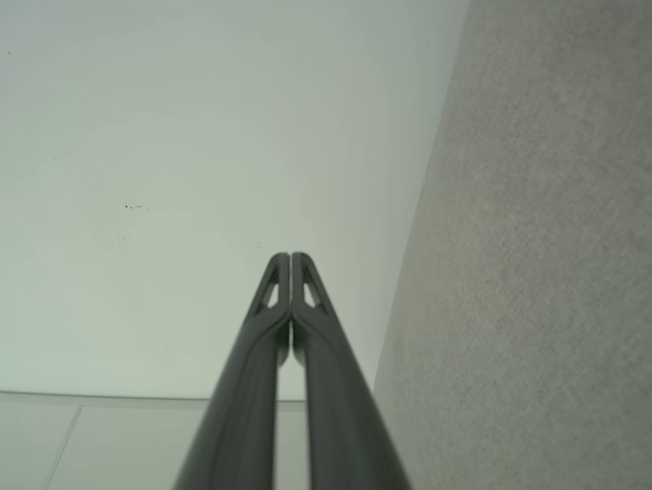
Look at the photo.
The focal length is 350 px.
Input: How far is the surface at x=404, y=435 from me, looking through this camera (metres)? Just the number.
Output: 0.38
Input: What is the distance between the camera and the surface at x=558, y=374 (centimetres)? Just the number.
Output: 18
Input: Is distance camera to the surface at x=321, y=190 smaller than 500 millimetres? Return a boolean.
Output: False
